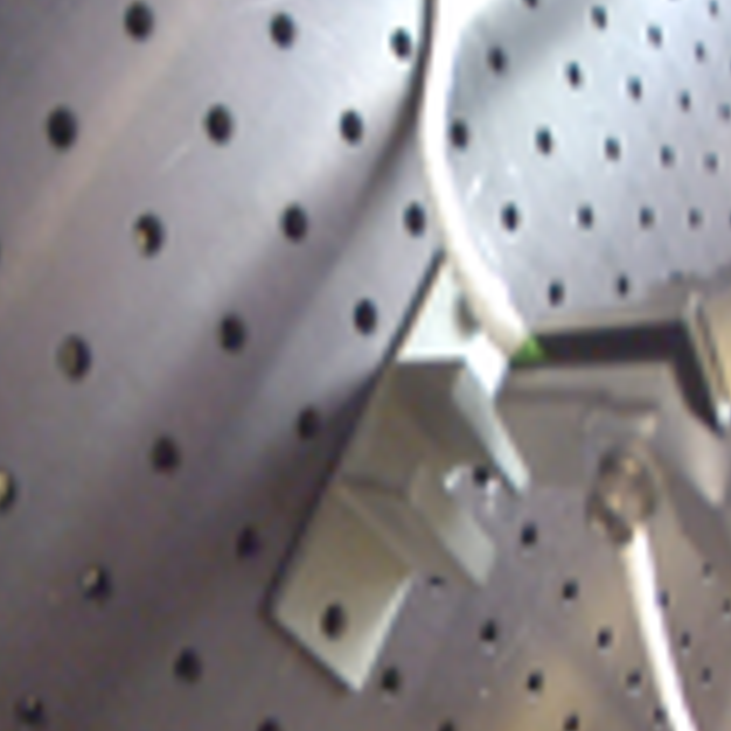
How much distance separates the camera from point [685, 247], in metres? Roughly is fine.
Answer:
Roughly 0.26 metres.
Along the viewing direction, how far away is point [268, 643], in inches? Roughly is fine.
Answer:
7 inches.
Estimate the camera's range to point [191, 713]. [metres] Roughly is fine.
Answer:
The camera is 0.15 metres from point [191, 713].
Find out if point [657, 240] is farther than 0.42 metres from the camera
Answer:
no
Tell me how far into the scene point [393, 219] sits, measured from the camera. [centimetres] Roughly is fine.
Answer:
Estimated at 18 centimetres.
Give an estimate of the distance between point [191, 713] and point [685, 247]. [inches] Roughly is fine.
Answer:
I get 9 inches.
